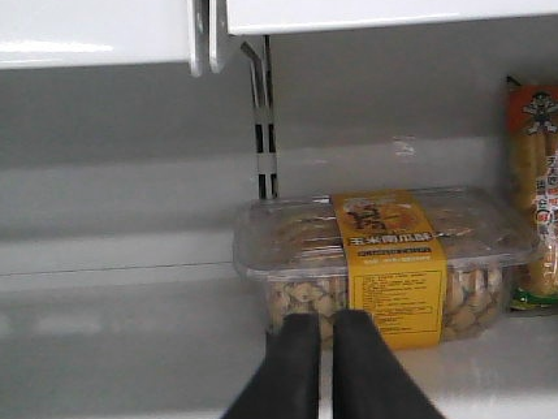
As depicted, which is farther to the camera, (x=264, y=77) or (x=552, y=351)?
(x=264, y=77)

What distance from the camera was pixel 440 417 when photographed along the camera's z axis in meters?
0.08

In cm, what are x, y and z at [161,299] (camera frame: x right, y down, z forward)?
(-11.2, 8.7, 62.8)

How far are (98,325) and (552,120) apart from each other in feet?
1.44

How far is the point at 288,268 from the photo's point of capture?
18.79 inches

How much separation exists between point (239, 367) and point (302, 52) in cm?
27.5

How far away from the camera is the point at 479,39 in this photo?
0.56 meters

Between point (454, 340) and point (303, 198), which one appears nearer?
point (454, 340)

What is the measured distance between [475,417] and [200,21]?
335 millimetres

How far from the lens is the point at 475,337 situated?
0.52 m

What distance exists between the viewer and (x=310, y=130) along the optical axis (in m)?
0.60

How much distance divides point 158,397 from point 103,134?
248 millimetres

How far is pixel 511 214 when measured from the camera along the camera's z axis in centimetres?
53.9

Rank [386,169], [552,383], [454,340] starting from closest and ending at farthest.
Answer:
[552,383]
[454,340]
[386,169]

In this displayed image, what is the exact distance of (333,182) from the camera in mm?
615

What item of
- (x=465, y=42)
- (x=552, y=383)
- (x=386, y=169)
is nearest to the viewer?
(x=552, y=383)

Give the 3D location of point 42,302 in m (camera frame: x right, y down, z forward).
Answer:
(-0.228, 0.090, 0.644)

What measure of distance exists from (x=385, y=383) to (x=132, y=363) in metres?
0.48

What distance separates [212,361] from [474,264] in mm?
223

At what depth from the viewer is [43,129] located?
1.983ft

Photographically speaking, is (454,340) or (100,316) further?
(100,316)

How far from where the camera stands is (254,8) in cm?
20.9

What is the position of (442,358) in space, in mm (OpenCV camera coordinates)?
(128, 116, 497)
